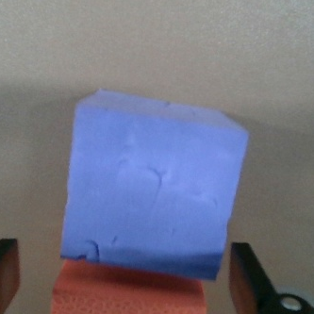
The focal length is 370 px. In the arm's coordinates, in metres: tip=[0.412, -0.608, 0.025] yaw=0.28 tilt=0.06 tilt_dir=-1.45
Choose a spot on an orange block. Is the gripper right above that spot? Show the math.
Orange block: at (126, 313)
Where the gripper would land: (125, 261)
Offset right in the picture ≈ 0.003 m
Offset up in the picture ≈ -0.003 m
Picture right, in the arm's axes = (cos(yaw), sin(yaw)) = (cos(0.28), sin(0.28)) = (0.961, 0.276)
Picture up, in the arm's axes = (-sin(yaw), cos(yaw)) = (-0.276, 0.961)
Move = offset right × picture right + offset up × picture up = 0.003 × (0.961, 0.276) + (-0.003) × (-0.276, 0.961) = (0.004, -0.002) m
Goal = tip + move = (0.412, -0.608) + (0.004, -0.002) = (0.416, -0.610) m
Length of the move = √(0.004² + (-0.002)²) = 0.004 m
Lined up (within 0.02 m)? 0.004 < 0.02, so yes
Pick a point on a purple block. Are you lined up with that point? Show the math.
Purple block: at (154, 179)
Where the gripper would land: (125, 261)
Offset right in the picture ≈ 0.014 m
Offset up in the picture ≈ 0.047 m
Picture right, in the arm's axes = (cos(yaw), sin(yaw)) = (cos(0.28), sin(0.28)) = (0.961, 0.276)
Picture up, in the arm's axes = (-sin(yaw), cos(yaw)) = (-0.276, 0.961)
Move = offset right × picture right + offset up × picture up = 0.014 × (0.961, 0.276) + 0.047 × (-0.276, 0.961) = (0.000, 0.049) m
Goal = tip + move = (0.412, -0.608) + (0.000, 0.049) = (0.412, -0.559) m
Length of the move = √(0.000² + 0.049²) = 0.049 m
Lined up (within 0.02 m)? 0.049 ≥ 0.02, so no
